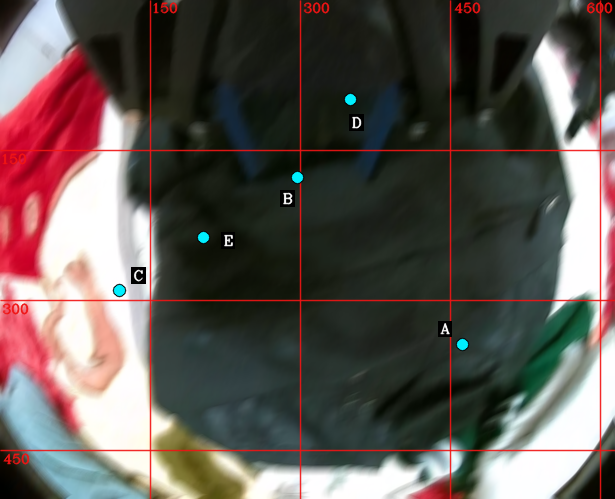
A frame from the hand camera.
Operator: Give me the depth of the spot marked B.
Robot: 11.1 cm
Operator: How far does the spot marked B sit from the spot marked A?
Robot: 15.2 cm
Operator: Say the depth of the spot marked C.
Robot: 15.3 cm
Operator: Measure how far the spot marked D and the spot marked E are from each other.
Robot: 10.4 cm
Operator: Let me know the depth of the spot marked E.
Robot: 10.9 cm
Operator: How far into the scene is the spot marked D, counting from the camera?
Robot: 10.7 cm
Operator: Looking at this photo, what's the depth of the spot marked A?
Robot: 12.5 cm
